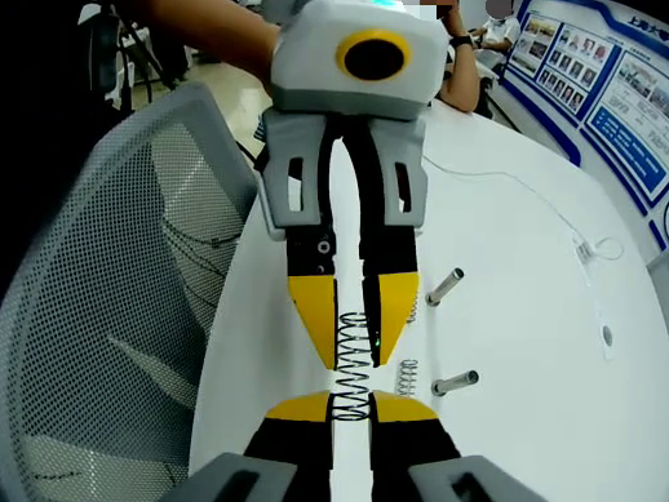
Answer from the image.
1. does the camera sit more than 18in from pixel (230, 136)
No
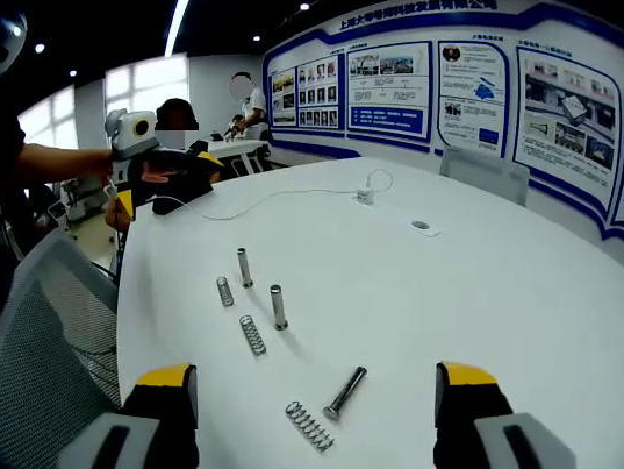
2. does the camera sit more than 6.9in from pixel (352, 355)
Yes
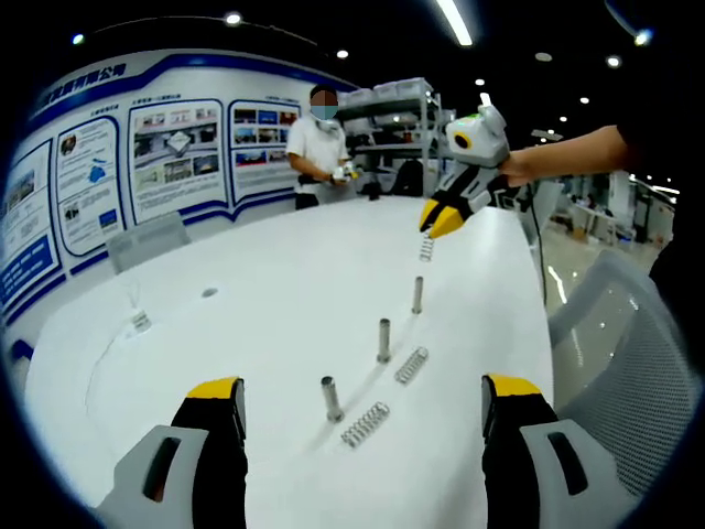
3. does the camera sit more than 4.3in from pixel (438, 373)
Yes
